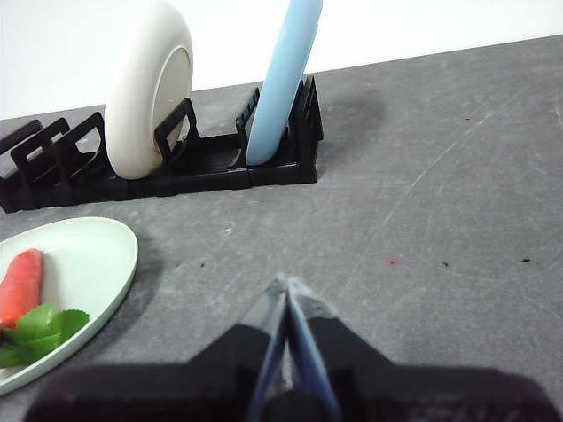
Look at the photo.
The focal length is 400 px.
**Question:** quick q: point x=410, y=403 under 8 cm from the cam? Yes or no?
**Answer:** Yes.

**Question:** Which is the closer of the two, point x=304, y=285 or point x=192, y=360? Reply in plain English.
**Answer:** In the comparison between point x=304, y=285 and point x=192, y=360, the closer to the camera is point x=192, y=360.

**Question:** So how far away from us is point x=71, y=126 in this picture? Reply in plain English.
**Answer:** Relative to the camera, point x=71, y=126 sits at a depth of 78.2 cm.

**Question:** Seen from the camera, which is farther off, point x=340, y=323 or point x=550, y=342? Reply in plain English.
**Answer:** Between point x=340, y=323 and point x=550, y=342, the one lying at greater depth is point x=550, y=342.

